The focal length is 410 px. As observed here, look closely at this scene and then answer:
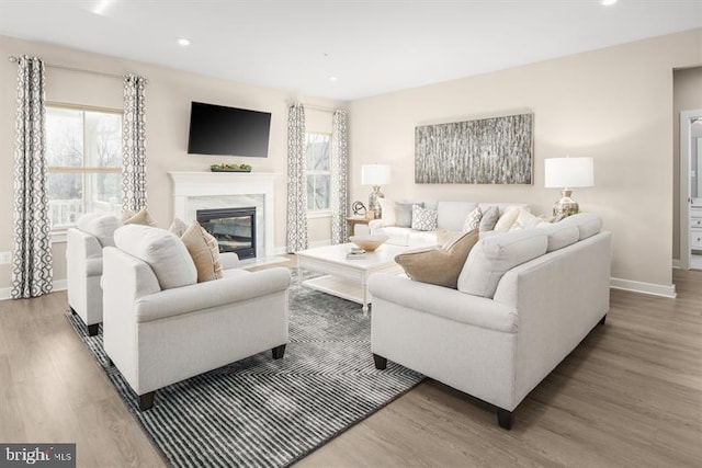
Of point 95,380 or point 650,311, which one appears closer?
point 95,380

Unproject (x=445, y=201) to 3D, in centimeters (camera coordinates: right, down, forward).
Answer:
(141, -49, 614)

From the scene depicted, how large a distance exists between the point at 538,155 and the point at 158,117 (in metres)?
4.80

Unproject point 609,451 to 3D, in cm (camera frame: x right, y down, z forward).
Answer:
(115, 97, 184)

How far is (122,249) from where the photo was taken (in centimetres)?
247

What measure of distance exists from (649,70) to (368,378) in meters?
4.37

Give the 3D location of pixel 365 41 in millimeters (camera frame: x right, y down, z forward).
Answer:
(155, -2017, 4320)

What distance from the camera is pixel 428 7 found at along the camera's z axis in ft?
11.5

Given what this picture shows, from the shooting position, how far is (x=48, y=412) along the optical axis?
2.13m

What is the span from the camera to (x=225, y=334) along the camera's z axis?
2.42m

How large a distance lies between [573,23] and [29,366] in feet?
17.0

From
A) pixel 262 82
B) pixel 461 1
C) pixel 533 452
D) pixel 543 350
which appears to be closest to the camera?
pixel 533 452

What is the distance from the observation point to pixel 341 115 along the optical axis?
24.2 ft

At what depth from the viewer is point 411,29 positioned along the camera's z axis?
3994mm

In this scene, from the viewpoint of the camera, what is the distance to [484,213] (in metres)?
5.18

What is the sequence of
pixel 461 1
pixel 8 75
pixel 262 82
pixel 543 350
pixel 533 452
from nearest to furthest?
pixel 533 452 < pixel 543 350 < pixel 461 1 < pixel 8 75 < pixel 262 82

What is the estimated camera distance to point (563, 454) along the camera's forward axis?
1816 millimetres

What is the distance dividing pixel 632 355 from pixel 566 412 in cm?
111

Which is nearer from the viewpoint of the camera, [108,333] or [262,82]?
[108,333]

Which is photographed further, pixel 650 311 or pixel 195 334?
pixel 650 311

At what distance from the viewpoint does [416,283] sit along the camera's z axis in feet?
7.79

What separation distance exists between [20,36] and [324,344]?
4.34 metres

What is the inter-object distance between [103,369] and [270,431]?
135 cm
